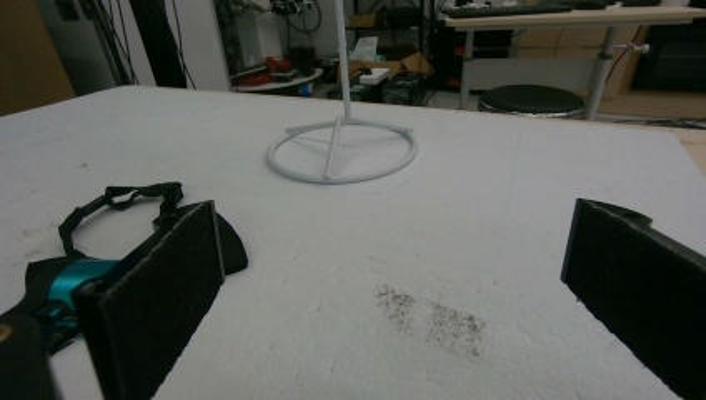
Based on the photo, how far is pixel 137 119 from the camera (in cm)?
46.1

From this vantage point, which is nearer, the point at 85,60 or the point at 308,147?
the point at 308,147

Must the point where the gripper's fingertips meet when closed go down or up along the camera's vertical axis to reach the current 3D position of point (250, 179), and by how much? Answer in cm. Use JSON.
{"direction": "up", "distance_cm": 2.3}

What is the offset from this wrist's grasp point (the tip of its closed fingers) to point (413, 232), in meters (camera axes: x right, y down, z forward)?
(0.028, 0.013, 0.107)

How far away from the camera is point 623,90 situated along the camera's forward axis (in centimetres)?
194.6

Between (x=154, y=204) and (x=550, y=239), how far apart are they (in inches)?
10.54

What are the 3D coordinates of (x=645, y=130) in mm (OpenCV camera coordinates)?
(264, -62, 324)

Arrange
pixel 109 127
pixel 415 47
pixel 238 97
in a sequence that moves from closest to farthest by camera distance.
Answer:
pixel 109 127 → pixel 238 97 → pixel 415 47

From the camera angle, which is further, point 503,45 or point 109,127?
point 503,45

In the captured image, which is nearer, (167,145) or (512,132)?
(512,132)

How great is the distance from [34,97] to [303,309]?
1980 millimetres

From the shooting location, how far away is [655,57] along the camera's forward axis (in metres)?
1.644

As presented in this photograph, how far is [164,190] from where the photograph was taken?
26.7 centimetres

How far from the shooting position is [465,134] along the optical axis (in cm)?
34.6

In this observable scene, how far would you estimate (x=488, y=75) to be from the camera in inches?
67.04

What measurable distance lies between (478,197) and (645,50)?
1991 millimetres

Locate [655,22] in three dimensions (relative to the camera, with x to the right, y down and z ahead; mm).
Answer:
(926, -541, 1101)

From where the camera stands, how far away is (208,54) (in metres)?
2.421

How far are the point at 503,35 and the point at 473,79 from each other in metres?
0.794

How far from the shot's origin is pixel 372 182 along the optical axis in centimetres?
27.6

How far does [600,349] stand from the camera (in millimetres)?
144

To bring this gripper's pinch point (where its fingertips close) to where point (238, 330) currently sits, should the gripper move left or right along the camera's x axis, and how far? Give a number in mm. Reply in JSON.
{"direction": "left", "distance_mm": 60}

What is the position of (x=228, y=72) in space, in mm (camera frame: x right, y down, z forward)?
(-960, -987, 2805)

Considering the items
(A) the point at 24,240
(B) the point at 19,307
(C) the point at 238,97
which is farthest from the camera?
(C) the point at 238,97

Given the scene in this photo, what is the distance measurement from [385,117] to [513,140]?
13.9cm

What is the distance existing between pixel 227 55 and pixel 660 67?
2688 mm

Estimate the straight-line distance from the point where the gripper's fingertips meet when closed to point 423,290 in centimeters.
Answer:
8.0
